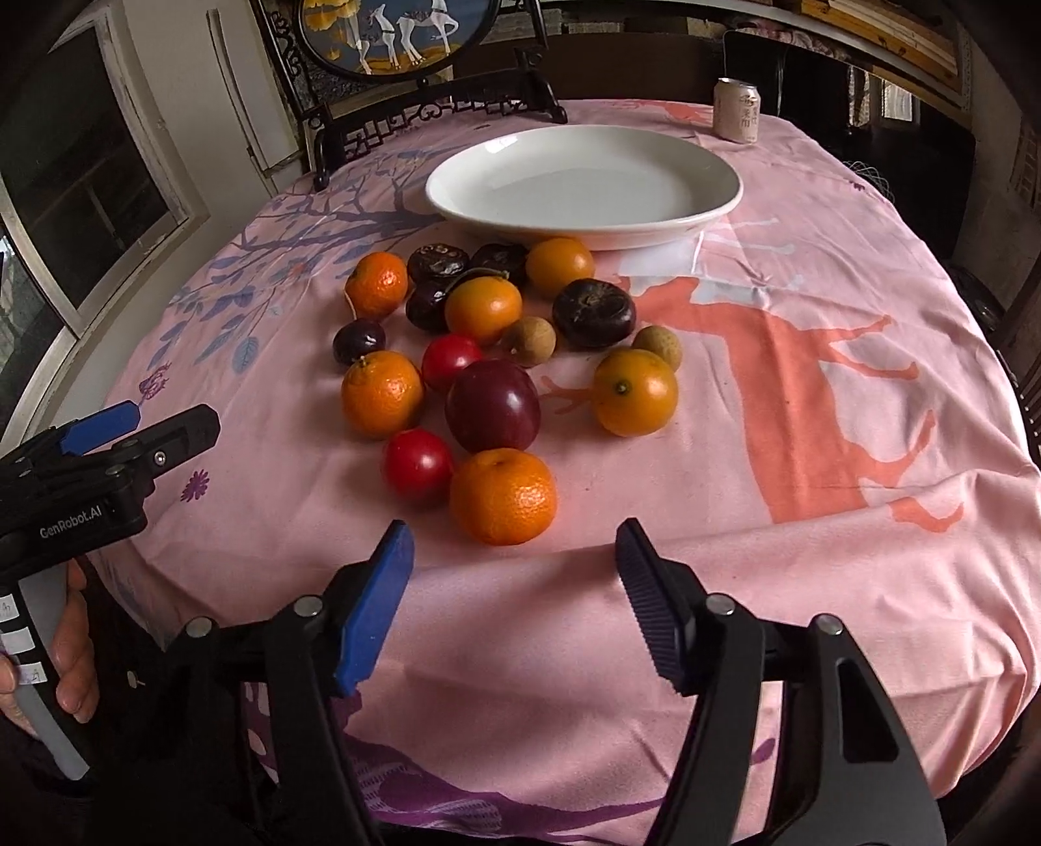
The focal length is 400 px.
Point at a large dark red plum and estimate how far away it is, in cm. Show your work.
Position in the image: (493, 405)
Edge pixels: (445, 409), (539, 402)
Size in the image = √((539 - 445)² + (409 - 402)²) = 94 px
Actual size ≈ 3.8 cm
Distance from the camera = focal length · actual size / size in the image = 400 · 3.8 / 94 = 16.2 cm
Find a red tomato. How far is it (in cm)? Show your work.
Position in the image: (417, 464)
Edge pixels: (408, 503), (426, 430)
Size in the image = √((426 - 408)² + (503 - 430)²) = 75 px
Actual size ≈ 2.9 cm
Distance from the camera = focal length · actual size / size in the image = 400 · 2.9 / 75 = 15.5 cm
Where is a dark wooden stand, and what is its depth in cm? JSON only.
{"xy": [430, 98], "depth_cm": 45.2}
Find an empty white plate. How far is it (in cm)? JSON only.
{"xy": [586, 189], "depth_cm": 29.0}
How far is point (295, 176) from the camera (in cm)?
120.2
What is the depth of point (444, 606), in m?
0.117
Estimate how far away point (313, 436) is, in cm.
19.2
